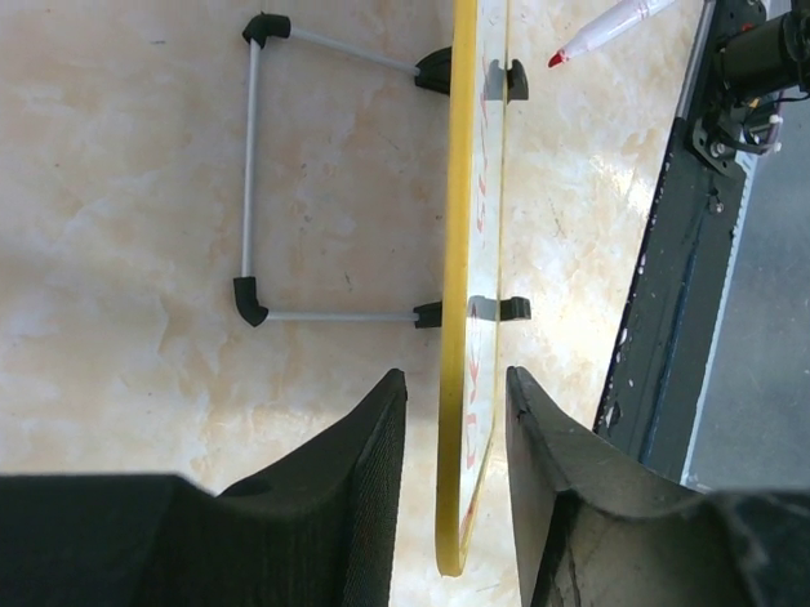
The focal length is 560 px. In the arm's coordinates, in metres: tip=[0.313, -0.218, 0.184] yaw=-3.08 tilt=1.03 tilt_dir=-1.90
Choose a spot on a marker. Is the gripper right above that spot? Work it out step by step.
Marker: pixel (593, 38)
Spot straight below the gripper: (282, 359)
Offset right in the image ≈ 0.053 m
Offset up in the image ≈ 0.110 m
Image right, in the arm's axes = (cos(yaw), sin(yaw)) = (cos(-3.08), sin(-3.08)) = (-0.998, -0.062)
Image up, in the arm's axes = (-sin(yaw), cos(yaw)) = (0.062, -0.998)
Move = offset right · image right + offset up · image up = 0.053 · (-0.998, -0.062) + 0.110 · (0.062, -0.998) = (-0.046, -0.113) m
Target = tip + move = (0.313, -0.218) + (-0.046, -0.113) = (0.267, -0.331) m
Length of the move = √((-0.046)² + (-0.113)²) = 0.122 m
Lined up (within 0.02 m)? 0.122 ≥ 0.02, so no
